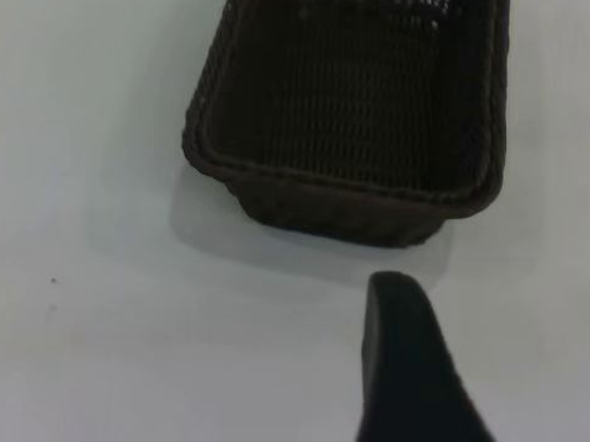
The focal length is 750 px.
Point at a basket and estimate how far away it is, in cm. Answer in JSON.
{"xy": [357, 85], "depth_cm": 61.4}
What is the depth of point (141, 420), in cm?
46.3
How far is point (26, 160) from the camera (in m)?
0.583
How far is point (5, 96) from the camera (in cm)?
62.3
